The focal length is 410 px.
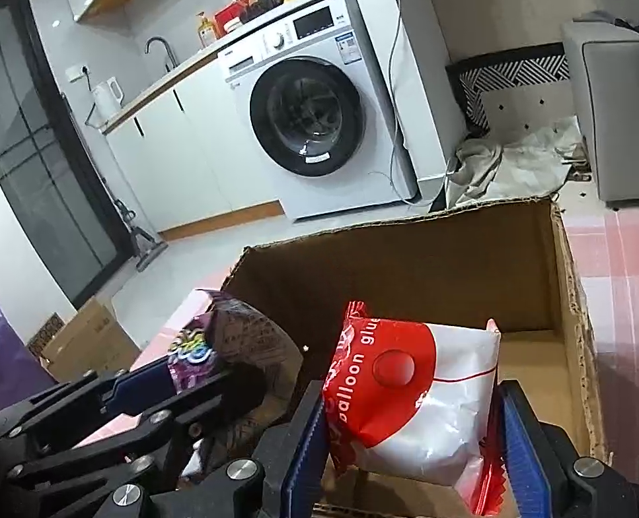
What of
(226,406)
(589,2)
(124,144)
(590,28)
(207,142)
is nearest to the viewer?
(226,406)

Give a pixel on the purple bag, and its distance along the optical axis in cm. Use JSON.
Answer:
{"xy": [236, 332], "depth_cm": 16.8}

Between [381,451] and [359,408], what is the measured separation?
0.013 meters

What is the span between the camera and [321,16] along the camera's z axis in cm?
147.2

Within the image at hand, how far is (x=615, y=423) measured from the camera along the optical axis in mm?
179

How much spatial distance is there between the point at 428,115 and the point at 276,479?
5.706 feet

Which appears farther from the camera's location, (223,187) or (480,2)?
(223,187)

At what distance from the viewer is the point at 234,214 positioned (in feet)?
8.229

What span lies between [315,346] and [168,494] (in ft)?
0.834

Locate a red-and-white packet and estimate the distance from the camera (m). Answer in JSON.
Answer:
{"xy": [433, 363], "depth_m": 0.100}

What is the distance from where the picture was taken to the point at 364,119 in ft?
5.562

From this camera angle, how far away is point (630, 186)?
42.59 inches

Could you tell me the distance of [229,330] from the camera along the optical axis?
0.166m

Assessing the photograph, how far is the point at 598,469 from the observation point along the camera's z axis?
0.059 metres

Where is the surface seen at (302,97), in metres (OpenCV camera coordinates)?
(-0.105, -0.736, 1.758)

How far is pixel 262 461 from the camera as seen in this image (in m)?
0.080

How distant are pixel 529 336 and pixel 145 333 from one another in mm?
1989

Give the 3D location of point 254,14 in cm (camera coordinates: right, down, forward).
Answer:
(-40.7, -125.9, 181.7)

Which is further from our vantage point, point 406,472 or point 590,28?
point 590,28

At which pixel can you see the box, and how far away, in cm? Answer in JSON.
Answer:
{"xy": [427, 266], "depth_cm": 25.2}
